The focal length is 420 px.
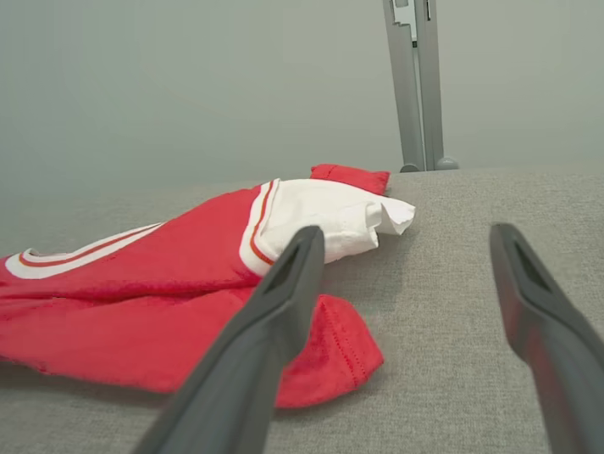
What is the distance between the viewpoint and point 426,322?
0.241 meters

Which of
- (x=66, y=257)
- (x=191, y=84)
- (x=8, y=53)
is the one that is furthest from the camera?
(x=8, y=53)

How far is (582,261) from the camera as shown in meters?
0.248

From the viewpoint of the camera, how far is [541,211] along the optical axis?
305 mm

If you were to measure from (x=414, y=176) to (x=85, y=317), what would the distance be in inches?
11.74

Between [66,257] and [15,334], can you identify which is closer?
[15,334]

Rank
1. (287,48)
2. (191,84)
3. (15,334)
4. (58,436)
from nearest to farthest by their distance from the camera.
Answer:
(58,436), (15,334), (287,48), (191,84)

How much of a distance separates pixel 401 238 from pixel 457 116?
43.1 cm

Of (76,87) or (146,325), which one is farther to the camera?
(76,87)

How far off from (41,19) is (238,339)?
35.78 inches

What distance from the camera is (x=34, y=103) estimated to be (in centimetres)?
89.2

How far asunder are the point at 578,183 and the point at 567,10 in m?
0.352

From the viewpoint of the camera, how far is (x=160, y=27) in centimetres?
72.4

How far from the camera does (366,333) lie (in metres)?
0.223

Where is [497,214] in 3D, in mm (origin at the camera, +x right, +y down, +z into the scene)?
(157, -10, 315)

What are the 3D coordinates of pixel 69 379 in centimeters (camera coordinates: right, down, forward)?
(-13.6, 9.0, 28.2)

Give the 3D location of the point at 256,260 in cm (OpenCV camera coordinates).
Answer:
(-2.7, 2.0, 26.9)

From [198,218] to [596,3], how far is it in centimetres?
59.8

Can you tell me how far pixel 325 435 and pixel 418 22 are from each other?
1.929ft

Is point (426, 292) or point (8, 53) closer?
point (426, 292)

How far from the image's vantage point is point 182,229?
0.326m

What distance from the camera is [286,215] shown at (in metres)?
0.304

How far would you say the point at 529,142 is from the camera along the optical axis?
639 millimetres
